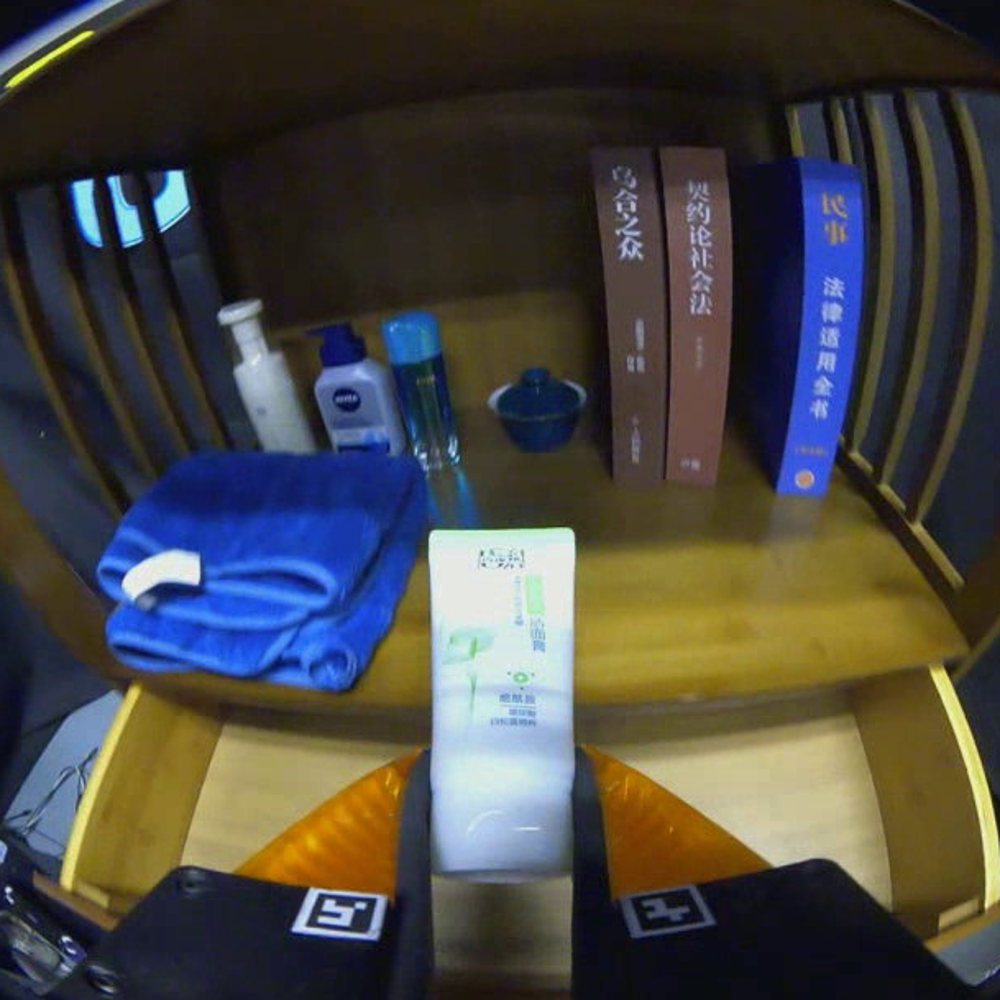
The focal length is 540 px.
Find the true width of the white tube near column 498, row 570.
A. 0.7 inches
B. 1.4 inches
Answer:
B
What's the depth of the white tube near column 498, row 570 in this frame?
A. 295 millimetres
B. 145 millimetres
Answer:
B
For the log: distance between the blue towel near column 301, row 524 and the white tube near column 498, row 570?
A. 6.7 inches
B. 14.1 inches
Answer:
A
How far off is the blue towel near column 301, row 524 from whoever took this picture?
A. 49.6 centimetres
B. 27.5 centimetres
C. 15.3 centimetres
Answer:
B
